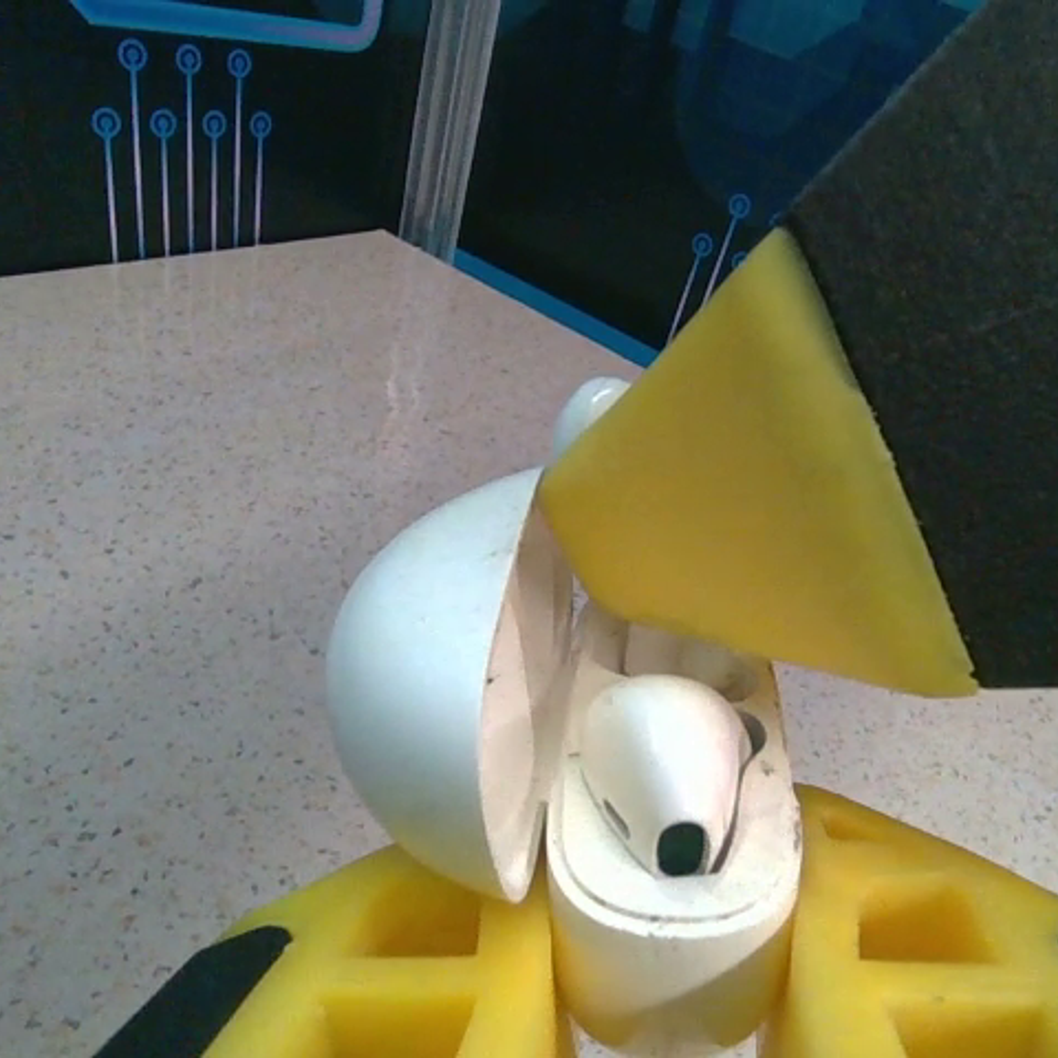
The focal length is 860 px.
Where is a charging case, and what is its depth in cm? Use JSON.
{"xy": [466, 660], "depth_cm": 6.1}
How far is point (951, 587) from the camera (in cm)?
5.8
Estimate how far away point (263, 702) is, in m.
0.318
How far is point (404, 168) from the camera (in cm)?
74.0
